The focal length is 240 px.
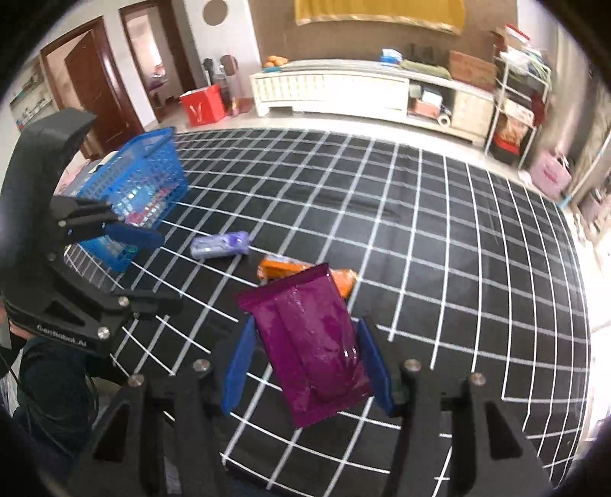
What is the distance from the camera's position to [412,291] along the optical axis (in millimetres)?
243

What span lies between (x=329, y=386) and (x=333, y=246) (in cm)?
20.3

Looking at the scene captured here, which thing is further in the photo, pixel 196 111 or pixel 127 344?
pixel 196 111

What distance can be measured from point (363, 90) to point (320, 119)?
15.13 inches

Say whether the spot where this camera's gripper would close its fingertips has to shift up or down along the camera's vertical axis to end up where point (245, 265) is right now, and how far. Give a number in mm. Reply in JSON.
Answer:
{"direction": "up", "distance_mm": 29}

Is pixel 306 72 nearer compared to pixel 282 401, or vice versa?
pixel 282 401

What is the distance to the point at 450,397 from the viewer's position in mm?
60

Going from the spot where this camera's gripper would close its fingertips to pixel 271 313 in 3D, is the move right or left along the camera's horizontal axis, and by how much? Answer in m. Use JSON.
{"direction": "left", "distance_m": 0.019}

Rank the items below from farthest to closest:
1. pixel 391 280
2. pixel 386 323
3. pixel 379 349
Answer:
1. pixel 391 280
2. pixel 386 323
3. pixel 379 349

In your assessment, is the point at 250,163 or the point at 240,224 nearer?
the point at 240,224

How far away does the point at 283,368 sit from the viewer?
109mm

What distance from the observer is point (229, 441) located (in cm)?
17.1

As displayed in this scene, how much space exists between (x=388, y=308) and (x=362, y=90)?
5.008 feet

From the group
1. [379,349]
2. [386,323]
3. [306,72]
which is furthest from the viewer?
[306,72]

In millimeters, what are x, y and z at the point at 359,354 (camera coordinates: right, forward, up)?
(27, 108, -47)

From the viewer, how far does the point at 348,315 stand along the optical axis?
0.117m

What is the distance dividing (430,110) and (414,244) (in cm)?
142.0

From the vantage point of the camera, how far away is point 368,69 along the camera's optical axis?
1059 millimetres

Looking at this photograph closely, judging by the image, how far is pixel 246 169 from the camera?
41.5 cm

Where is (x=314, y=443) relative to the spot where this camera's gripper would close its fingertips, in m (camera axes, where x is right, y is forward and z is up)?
(0.006, 0.038, -0.132)

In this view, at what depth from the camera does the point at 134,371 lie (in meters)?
0.214

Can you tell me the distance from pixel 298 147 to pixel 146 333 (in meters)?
0.425

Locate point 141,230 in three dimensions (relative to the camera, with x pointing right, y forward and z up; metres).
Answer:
(-0.143, 0.164, 0.025)

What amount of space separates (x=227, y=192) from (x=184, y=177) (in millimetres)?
102

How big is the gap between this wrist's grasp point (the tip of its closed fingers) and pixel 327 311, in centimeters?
1.8

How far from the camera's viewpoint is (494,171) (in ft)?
3.268

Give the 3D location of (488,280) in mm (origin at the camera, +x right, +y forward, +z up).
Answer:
(232, 232, -27)
